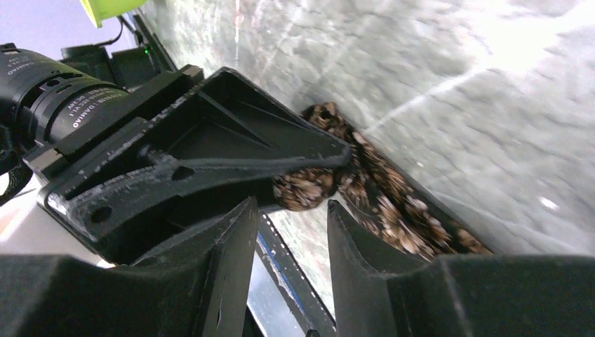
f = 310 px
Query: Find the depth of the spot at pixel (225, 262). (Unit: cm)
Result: 8.4 centimetres
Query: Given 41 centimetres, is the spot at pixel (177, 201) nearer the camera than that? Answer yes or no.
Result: yes
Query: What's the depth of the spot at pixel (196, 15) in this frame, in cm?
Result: 29.9 centimetres
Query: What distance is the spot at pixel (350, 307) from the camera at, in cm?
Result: 7.2 centimetres
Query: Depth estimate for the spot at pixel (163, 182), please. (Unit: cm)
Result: 12.5 centimetres
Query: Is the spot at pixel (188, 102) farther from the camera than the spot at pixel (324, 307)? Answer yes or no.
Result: no
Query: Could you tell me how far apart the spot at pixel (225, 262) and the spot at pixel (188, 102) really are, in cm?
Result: 8.9 centimetres
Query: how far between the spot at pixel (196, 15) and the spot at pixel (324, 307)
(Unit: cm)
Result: 32.0 centimetres
